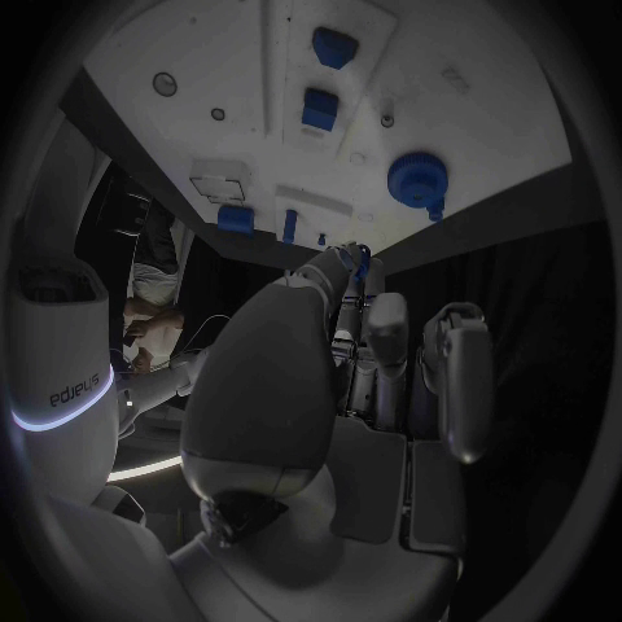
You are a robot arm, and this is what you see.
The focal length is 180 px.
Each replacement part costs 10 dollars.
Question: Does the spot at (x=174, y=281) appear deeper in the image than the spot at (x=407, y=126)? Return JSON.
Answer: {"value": true}

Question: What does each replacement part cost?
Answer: 10 dollars

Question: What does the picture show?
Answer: It shows a robotic hand near a white work surface that holds various blue parts.

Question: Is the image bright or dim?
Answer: The image is dim, with heavy dark shading around the edges.

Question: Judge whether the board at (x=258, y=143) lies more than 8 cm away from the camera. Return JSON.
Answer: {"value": true}

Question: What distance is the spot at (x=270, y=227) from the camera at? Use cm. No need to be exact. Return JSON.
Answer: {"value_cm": 33}

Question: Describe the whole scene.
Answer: A grey robotic hand fills the lower part of a wide, round-edged view, reaching toward a white surface with several blue parts on it. Another robot part with a glowing light strip is at the left, with part of a person visible behind it. The rest of the surroundings are mostly dark.

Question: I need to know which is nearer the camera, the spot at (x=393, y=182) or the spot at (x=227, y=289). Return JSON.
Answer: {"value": "spot at (x=393, y=182)"}

